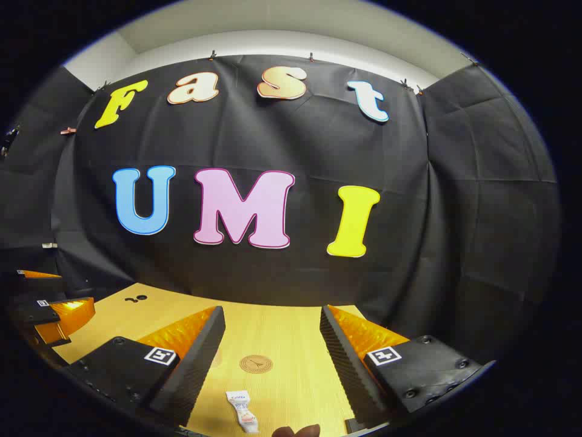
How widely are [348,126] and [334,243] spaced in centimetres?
52.7

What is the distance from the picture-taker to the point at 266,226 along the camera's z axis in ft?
2.254

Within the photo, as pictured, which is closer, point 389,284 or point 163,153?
point 163,153

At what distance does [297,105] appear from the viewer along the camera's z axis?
2.139 ft

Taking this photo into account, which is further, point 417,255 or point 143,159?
point 417,255

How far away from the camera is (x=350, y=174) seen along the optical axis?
2.274ft

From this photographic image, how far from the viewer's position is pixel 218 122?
625 mm

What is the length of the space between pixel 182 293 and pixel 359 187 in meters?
0.905

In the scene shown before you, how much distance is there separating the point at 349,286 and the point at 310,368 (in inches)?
17.27

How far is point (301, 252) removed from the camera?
0.709 m

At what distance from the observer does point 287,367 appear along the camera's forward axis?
1.196 feet

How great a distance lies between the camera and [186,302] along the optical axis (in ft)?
2.128

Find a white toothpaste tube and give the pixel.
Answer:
(243, 411)

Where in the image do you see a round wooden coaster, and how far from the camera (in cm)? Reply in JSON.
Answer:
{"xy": [255, 363], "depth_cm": 37.1}

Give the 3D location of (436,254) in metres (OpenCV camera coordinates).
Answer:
(0.633, 0.166, 0.647)

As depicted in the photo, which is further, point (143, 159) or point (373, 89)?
point (373, 89)

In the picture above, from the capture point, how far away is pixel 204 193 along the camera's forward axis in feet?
2.140

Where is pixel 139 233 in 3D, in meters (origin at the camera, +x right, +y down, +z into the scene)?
(-0.641, 0.071, 0.640)

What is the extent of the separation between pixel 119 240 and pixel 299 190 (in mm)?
852
